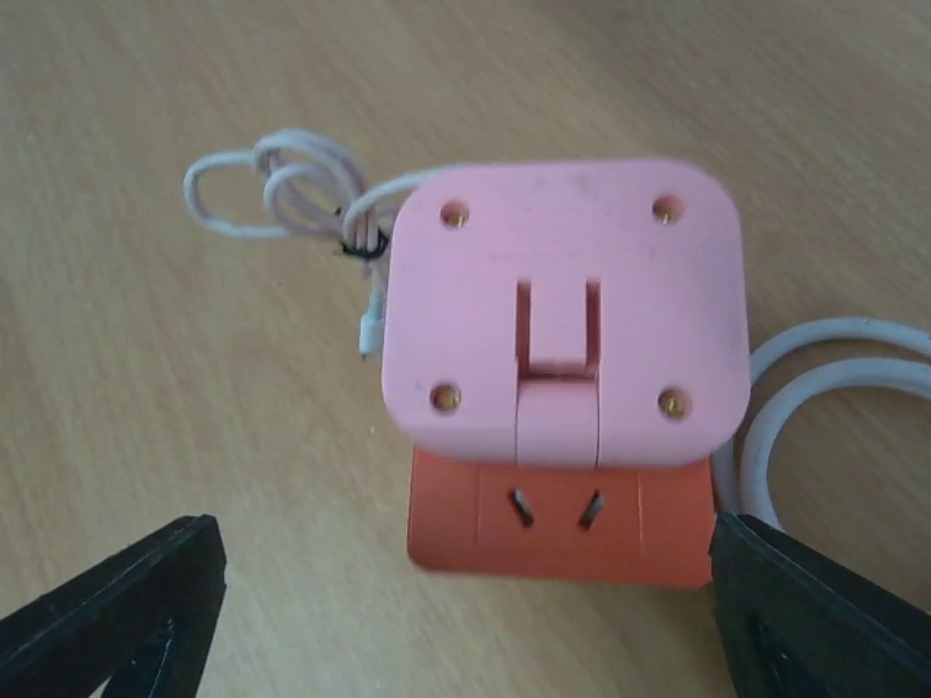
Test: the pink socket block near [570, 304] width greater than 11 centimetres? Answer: No
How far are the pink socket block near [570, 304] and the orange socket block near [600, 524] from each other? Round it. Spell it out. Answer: Four centimetres
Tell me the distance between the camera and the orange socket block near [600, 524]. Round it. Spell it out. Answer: Eleven centimetres
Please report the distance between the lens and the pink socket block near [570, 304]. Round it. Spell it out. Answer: Ten centimetres
